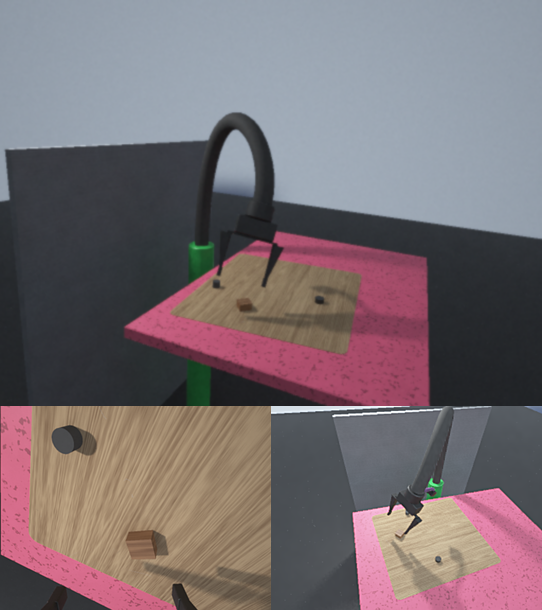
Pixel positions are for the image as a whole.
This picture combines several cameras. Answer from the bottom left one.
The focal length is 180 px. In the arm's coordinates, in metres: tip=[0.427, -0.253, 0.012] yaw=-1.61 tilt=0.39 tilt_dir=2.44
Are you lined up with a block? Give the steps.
Block: at (141, 545)
Where the gripper would land: (131, 552)
Gap right in the image ~ 0.012 m
Gap up in the image ~ 0.014 m
Image right, in the arm's axes = (cos(yaw), sin(yaw)) = (cos(-1.61), sin(-1.61)) = (-0.039, -0.999)
Image up, in the arm's axes = (-sin(yaw), cos(yaw)) = (0.999, -0.039)
Move = gap right * image right + gap up * image up = 0.012 * (-0.039, -0.999) + 0.014 * (0.999, -0.039) = (0.014, -0.013) m
Goal = tip + move = (0.427, -0.253) + (0.014, -0.013) = (0.441, -0.266) m
Distance to move = sqrt(0.014**2 + (-0.013)**2) = 0.019 m
Lined up (within 0.02 m)? 0.019 < 0.02, so yes
